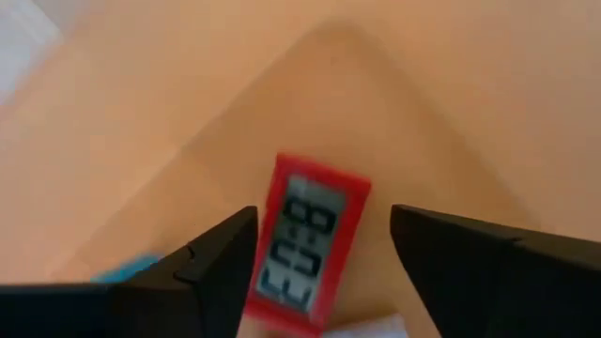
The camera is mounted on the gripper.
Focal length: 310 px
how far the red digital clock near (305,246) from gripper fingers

0.014m

